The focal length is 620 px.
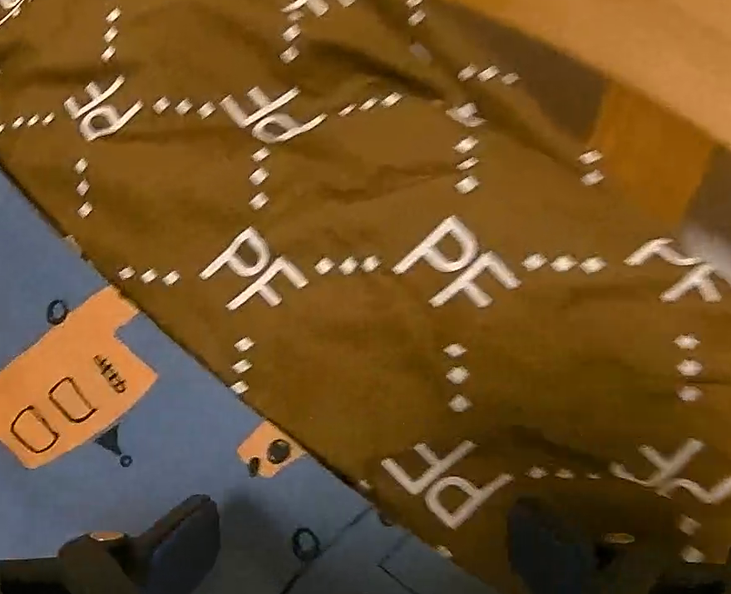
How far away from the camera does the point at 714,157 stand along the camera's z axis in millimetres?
188

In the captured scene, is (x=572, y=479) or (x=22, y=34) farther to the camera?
(x=22, y=34)

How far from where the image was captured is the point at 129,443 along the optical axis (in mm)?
181

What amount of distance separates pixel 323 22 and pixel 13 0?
164 millimetres

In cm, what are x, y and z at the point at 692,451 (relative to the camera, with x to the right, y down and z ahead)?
(10.0, 4.5, 16.6)

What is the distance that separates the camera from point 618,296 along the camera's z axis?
19.0 cm

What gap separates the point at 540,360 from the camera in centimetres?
19.2

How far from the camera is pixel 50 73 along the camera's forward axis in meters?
0.241

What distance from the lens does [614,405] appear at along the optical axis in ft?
0.595

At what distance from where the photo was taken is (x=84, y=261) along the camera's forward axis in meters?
0.220

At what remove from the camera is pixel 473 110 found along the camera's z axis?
0.231 metres

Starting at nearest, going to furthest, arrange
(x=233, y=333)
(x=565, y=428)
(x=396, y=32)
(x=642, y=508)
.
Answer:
(x=642, y=508) → (x=565, y=428) → (x=233, y=333) → (x=396, y=32)

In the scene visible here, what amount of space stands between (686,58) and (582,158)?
0.185ft

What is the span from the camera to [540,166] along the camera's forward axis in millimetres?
213

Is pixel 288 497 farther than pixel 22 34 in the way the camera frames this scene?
No

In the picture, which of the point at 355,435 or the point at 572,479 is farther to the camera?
the point at 355,435

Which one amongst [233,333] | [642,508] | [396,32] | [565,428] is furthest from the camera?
[396,32]

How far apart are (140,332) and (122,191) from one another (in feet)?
0.207

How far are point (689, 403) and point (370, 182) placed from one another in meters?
0.132

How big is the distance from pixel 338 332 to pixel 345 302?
0.42 inches

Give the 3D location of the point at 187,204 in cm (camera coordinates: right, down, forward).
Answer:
(-6.8, -3.6, 23.1)

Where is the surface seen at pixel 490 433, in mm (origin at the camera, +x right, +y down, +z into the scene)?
(40, 43, 191)

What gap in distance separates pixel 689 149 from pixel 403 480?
5.93 inches
